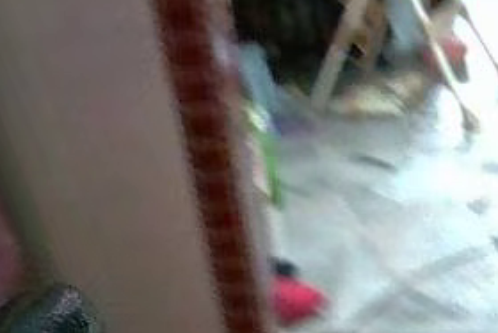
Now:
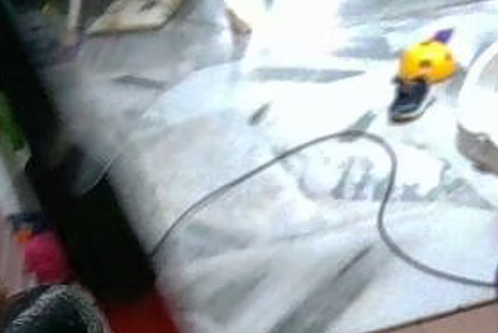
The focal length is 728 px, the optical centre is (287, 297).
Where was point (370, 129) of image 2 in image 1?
out of view
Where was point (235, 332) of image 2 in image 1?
out of view
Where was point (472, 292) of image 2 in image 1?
out of view
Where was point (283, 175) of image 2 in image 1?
out of view
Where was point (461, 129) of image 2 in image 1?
out of view
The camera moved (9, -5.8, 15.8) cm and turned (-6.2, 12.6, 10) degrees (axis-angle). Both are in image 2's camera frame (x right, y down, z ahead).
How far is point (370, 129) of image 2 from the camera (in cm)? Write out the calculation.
Match in image 1: out of view, so can't triangulate
Estimated depth ~ 160.0 cm
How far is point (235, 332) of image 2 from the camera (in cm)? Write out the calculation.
Match in image 1: out of view, so can't triangulate
Estimated depth ~ 120.5 cm
